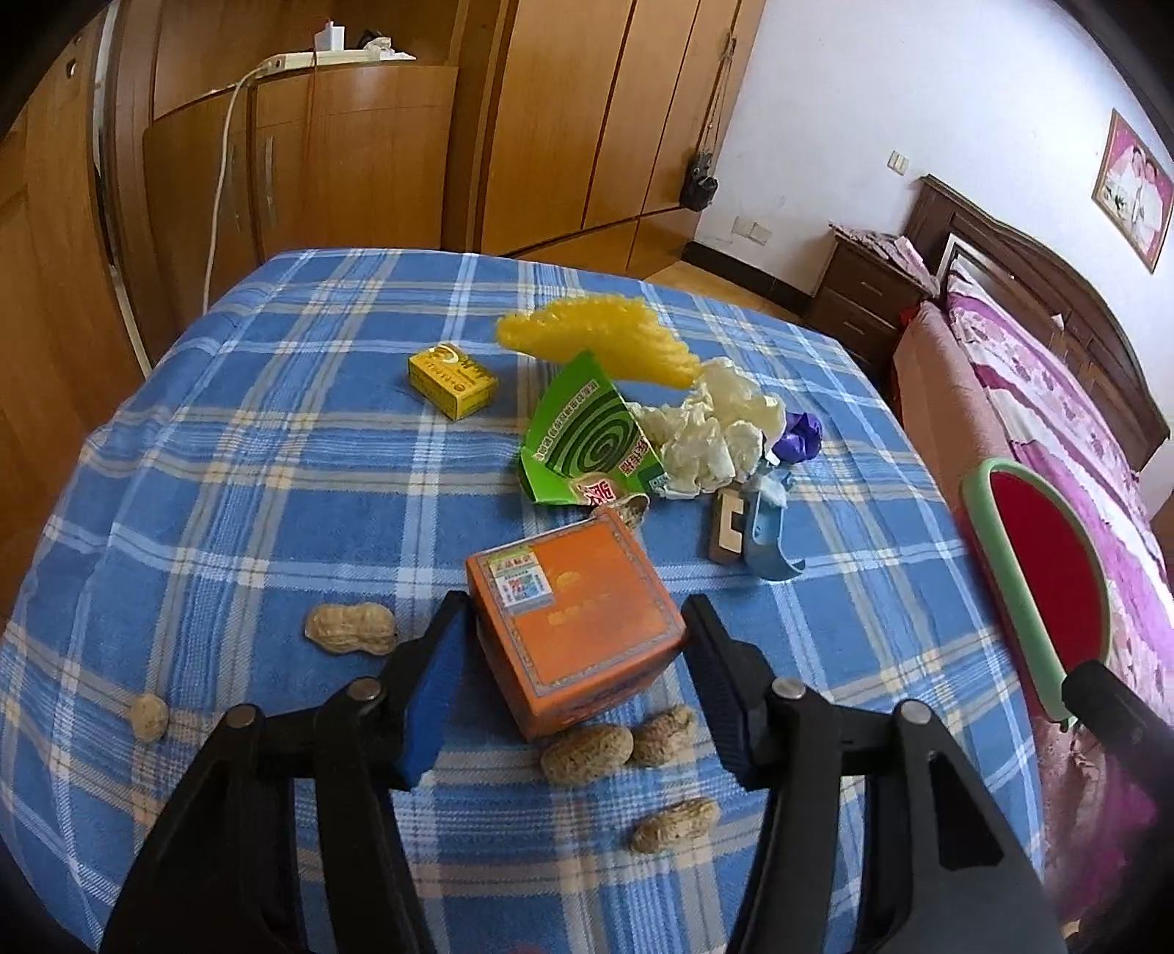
breadth of the small yellow box: 3.0 cm
less depth (the small yellow box vs the orange carton): the orange carton
the blue checked tablecloth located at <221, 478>/the purple wrapper located at <800, 437> farther from lens: the purple wrapper
sensor-to-green coil wrapper located at <588, 441> distance: 19.7 cm
